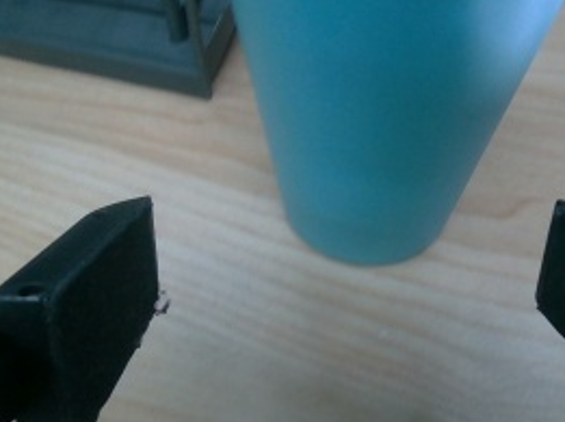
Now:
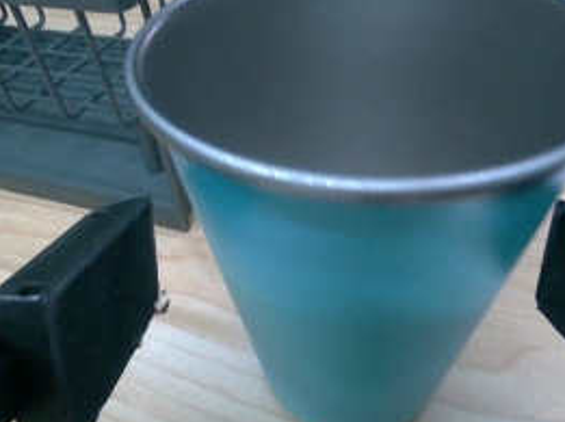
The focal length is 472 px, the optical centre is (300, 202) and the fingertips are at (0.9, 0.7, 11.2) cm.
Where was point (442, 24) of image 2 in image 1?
out of view
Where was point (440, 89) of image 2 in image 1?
out of view
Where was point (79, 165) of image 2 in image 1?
[104, 35]
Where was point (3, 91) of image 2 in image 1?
out of view
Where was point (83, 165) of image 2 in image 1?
[108, 35]
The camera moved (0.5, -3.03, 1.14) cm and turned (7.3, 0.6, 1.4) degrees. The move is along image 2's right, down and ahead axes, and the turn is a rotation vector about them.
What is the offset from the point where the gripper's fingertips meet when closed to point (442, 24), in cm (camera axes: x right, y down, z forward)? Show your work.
In image 1: out of view, so can't triangulate
Depth ≈ 11.7 cm
Right of the camera = (x − centre x) × depth / focal length = (442 − 300) × 11.7 / 472 = 3.5 cm
Down from the camera = (y − centre y) × depth / focal length = (24 − 202) × 11.7 / 472 = -4.4 cm
From the fingertips = (right, down, depth) − fingertips = (3.5, -4.4, 11.7) − (0.9, 0.7, 11.2) = (2.6, -5.1, 0.5) cm
Is that point where the fingertips would close? no
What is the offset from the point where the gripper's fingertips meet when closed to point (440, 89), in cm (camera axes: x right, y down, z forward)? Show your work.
In image 1: out of view, so can't triangulate
Depth ≈ 12.4 cm
Right of the camera = (x − centre x) × depth / focal length = (440 − 300) × 12.4 / 472 = 3.7 cm
Down from the camera = (y − centre y) × depth / focal length = (89 − 202) × 12.4 / 472 = -3.0 cm
From the fingertips = (right, down, depth) − fingertips = (3.7, -3.0, 12.4) − (0.9, 0.7, 11.2) = (2.8, -3.7, 1.2) cm
Is that point where the fingertips would close? no
